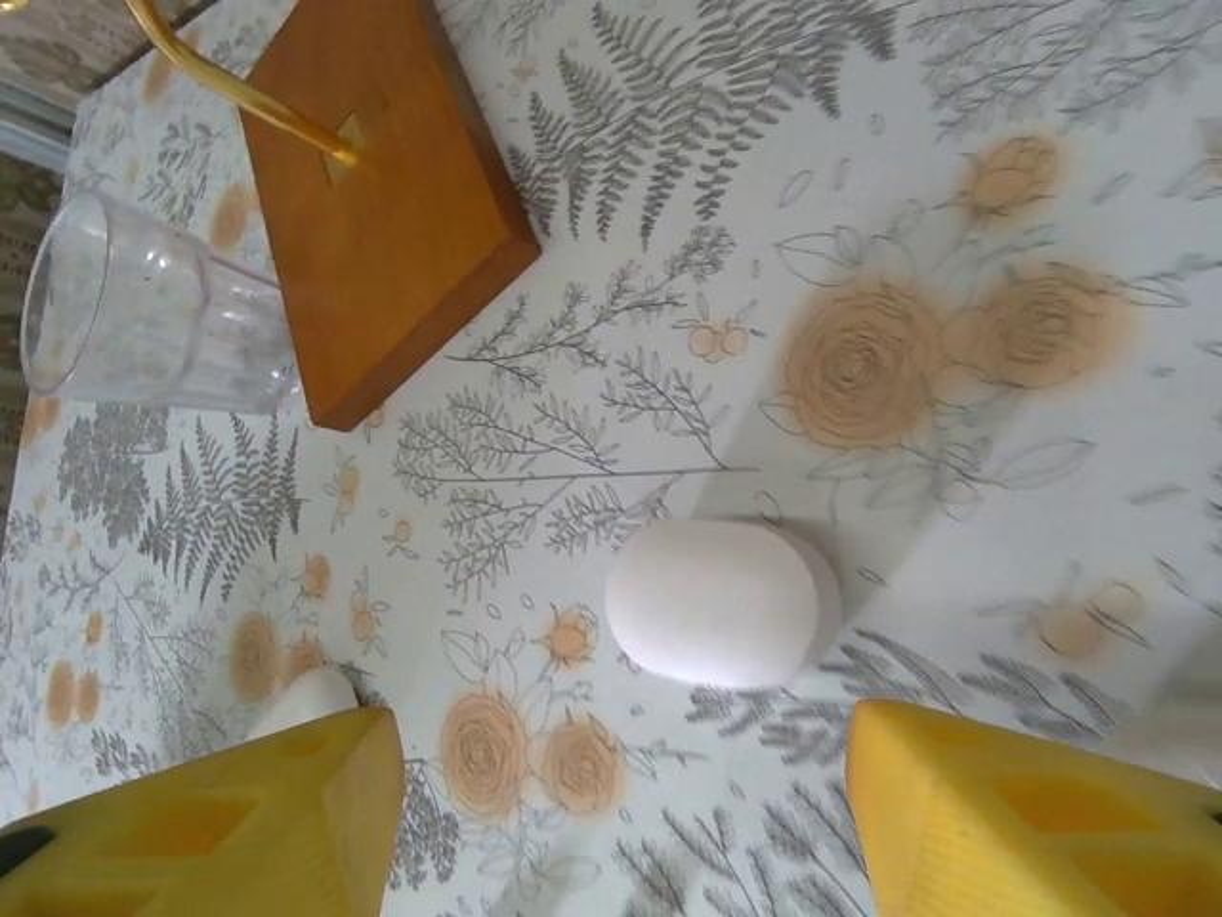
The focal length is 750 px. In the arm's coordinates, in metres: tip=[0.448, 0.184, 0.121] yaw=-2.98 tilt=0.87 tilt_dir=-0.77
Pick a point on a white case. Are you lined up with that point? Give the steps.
White case: at (722, 604)
Where the gripper would land if lowered straight down: (884, 680)
Error right in the image ≈ -0.029 m
Error up in the image ≈ 0.019 m
Image right, in the arm's axes = (cos(yaw), sin(yaw)) = (cos(-2.98), sin(-2.98)) = (-0.987, -0.161)
Image up, in the arm's axes = (-sin(yaw), cos(yaw)) = (0.161, -0.987)
Move = error right · image right + error up · image up = -0.029 · (-0.987, -0.161) + 0.019 · (0.161, -0.987) = (0.032, -0.014) m
New position = tip + move = (0.448, 0.184) + (0.032, -0.014) = (0.480, 0.170) m
Distance to move = √(0.032² + (-0.014)²) = 0.035 m
Lined up (within 0.02 m)? 0.035 ≥ 0.02, so no
